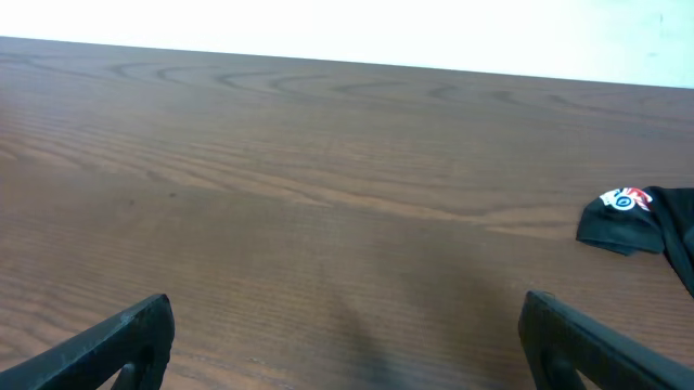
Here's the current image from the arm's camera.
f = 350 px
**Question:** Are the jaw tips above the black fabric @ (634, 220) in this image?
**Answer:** No.

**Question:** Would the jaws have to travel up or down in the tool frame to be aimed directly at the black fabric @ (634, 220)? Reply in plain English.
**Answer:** It's down in the gripper's frame.

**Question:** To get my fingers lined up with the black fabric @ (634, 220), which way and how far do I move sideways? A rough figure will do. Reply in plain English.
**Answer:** Something like 24 cm right.

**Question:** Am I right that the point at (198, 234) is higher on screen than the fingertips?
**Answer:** Yes.

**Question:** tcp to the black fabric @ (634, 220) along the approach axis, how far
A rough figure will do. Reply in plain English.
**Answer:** 19 cm or so.

